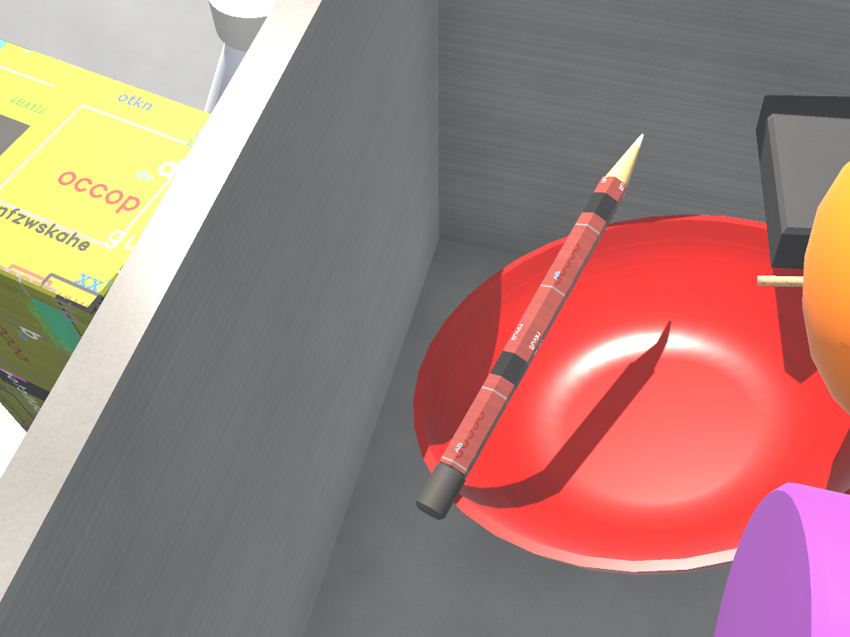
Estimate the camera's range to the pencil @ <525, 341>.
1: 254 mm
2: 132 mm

1: 254 mm

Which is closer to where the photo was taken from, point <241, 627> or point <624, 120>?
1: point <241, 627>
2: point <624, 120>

1: point <241, 627>

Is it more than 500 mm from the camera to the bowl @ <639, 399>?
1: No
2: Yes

1: No

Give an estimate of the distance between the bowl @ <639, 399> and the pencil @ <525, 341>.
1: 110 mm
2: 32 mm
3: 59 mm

3: 59 mm

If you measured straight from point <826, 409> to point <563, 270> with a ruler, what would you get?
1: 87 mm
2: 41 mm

1: 87 mm

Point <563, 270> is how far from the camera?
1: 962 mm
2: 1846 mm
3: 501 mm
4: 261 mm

4: 261 mm

